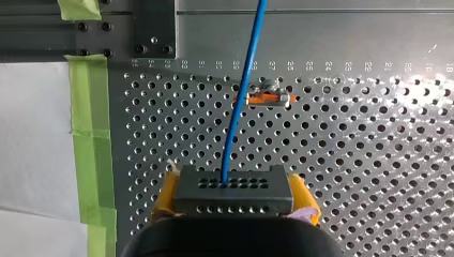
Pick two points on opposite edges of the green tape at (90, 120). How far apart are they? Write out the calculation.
True size ≈ 21.6 cm
Edge pixels: (86, 56), (99, 225)
Size in the image = sqrt((99 - 86)^2 + (225 - 56)^2) = 169 px
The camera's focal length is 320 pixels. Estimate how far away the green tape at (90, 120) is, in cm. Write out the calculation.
Depth = focal length * true size / size in the image = 320 * 21.6 / 169 = 40.9 cm
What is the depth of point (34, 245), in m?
0.453
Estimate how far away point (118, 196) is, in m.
0.416
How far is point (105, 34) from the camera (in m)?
0.377
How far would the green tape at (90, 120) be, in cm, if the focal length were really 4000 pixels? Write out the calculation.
Depth = focal length * true size / size in the image = 4000 * 21.6 / 169 = 511.2 cm
